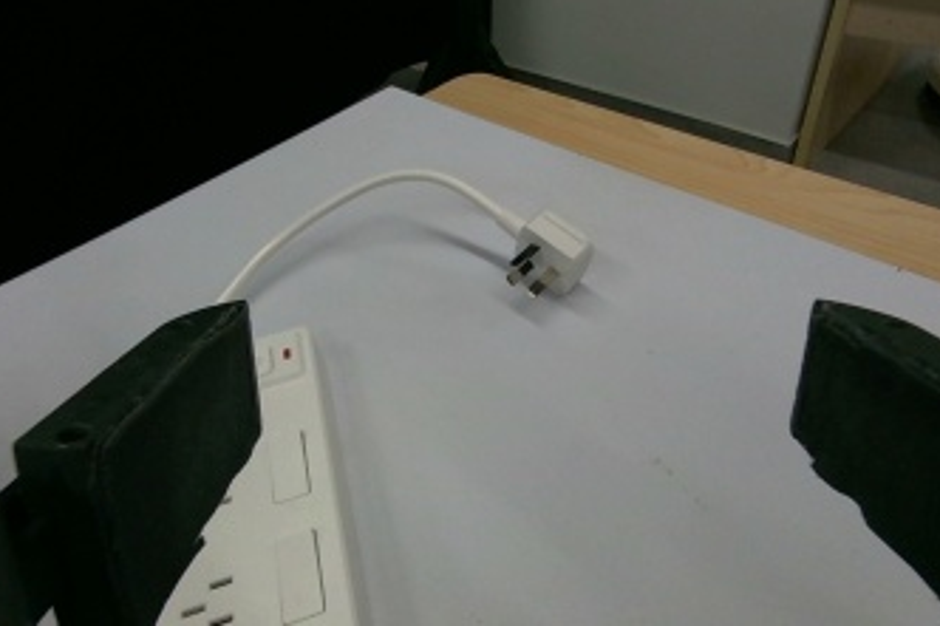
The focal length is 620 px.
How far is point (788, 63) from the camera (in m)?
1.263
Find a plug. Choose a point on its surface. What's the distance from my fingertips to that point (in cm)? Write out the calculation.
Where the fingertips would meet: at (520, 333), depth ~ 11.2 cm
Plug: at (550, 264), depth ~ 30.6 cm
Ahead = object depth - fingertip depth = 30.6 - 11.2 = 19.4 cm
Right of the fingertips ~ 3.1 cm
Down from the fingertips ~ -2.0 cm
Straight-line distance = sqrt(ahead**2 + right**2 + down**2) = sqrt(19.4**2 + 3.1**2 + (-2.0)**2) = 19.7 cm
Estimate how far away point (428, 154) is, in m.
0.444
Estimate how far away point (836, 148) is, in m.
1.440
